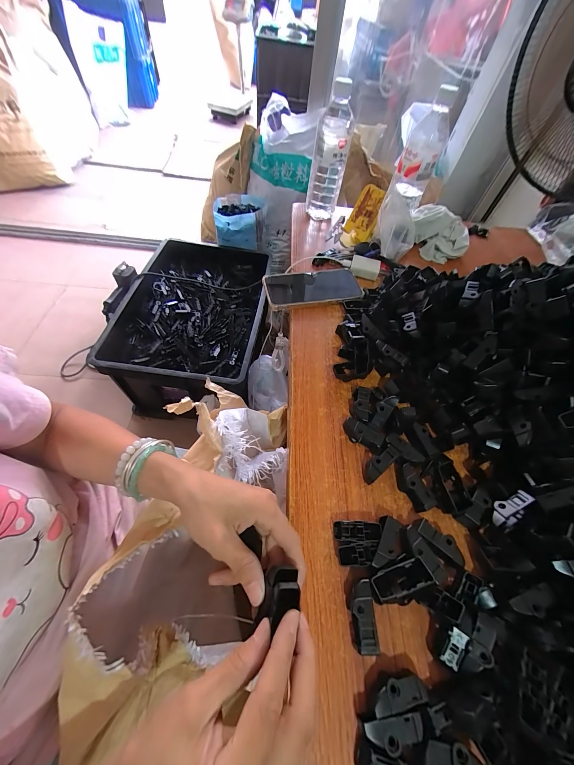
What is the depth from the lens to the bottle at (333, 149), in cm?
52.9
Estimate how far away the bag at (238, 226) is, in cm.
103.2
